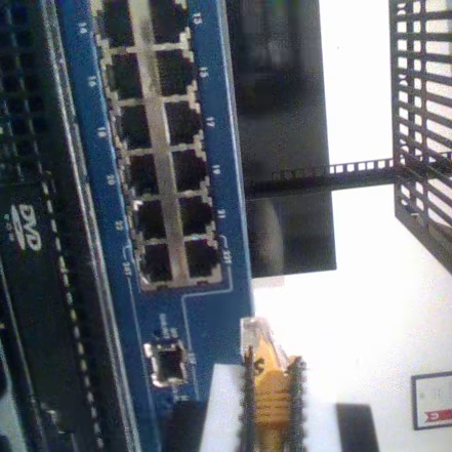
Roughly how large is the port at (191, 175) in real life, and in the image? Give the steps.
Physical size ≈ 1.2 cm
Edge pixels: (188, 151), (193, 189)
Size in the image = √((193 - 188)² + (189 - 151)²) = 38 px
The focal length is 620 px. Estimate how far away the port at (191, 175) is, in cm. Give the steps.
Depth = focal length × physical size / size in the image = 620 × 1.2 / 38 = 19.6 cm
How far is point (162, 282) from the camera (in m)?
0.202
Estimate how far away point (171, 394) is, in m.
0.213
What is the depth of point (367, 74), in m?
2.269
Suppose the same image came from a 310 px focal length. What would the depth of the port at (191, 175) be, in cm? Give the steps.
Depth = focal length × physical size / size in the image = 310 × 1.2 / 38 = 9.8 cm
